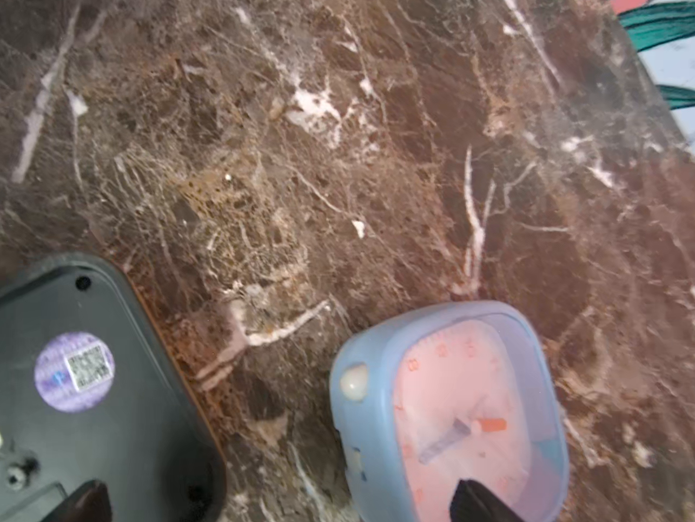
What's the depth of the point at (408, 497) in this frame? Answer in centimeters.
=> Close to 12.5 cm.
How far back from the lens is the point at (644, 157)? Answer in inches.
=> About 11.5 in.
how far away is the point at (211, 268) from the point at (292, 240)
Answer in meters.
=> Approximately 0.042 m.
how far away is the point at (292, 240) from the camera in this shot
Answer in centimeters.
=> About 17.8 cm.
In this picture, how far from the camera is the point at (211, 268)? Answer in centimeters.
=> I'd estimate 15.9 cm.
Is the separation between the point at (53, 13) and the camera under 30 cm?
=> yes
